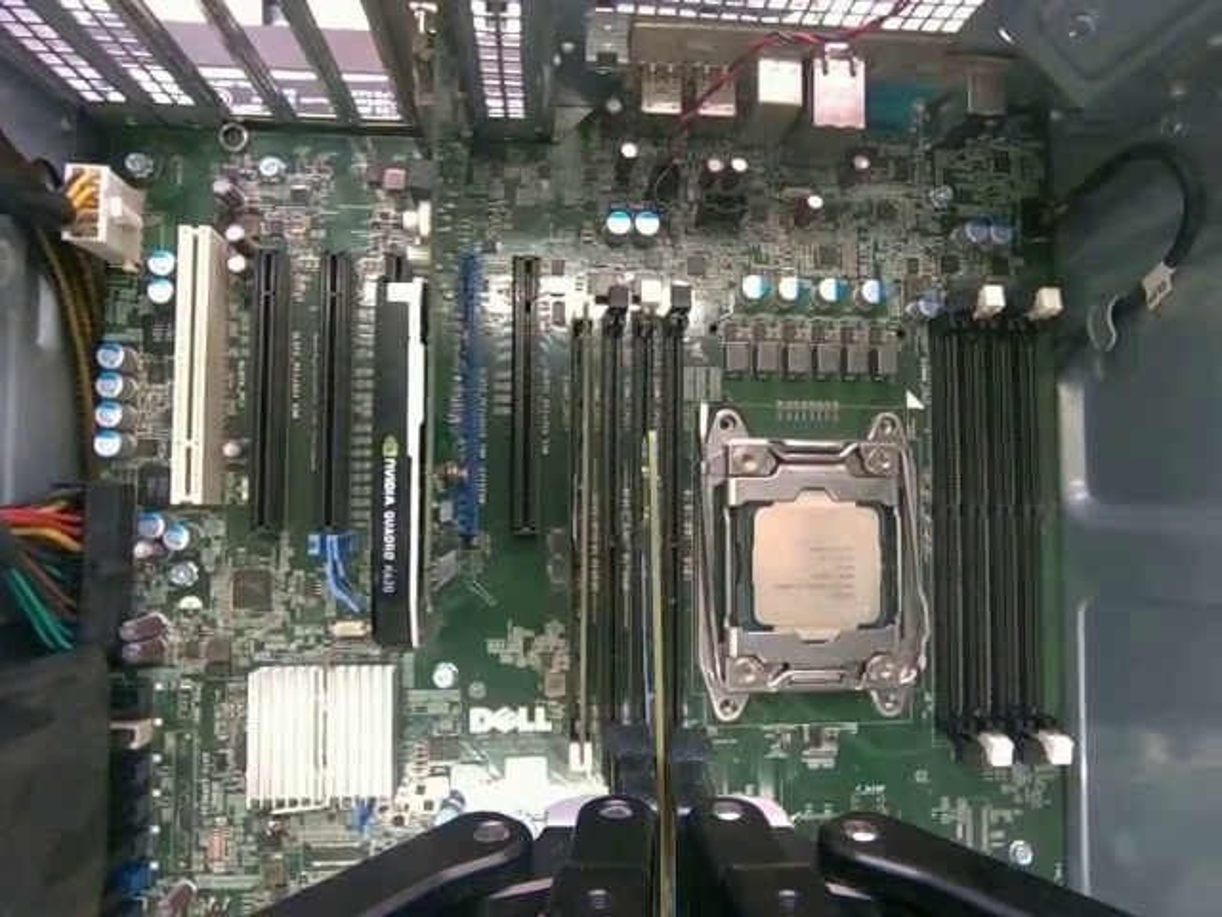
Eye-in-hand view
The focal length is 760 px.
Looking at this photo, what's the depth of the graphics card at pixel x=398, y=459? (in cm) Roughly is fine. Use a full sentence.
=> Seen from the camera, the graphics card at pixel x=398, y=459 lies at a depth of 18 cm.
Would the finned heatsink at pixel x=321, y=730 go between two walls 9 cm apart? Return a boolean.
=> True
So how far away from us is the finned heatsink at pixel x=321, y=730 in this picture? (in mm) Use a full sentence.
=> The depth of the finned heatsink at pixel x=321, y=730 is 232 mm.
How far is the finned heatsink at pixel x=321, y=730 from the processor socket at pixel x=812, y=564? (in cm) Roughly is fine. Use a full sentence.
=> The estimated distance from the processor socket at pixel x=812, y=564 to the finned heatsink at pixel x=321, y=730 is 16 cm.
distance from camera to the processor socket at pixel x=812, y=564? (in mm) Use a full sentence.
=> The processor socket at pixel x=812, y=564 appears at a camera distance of 248 mm.
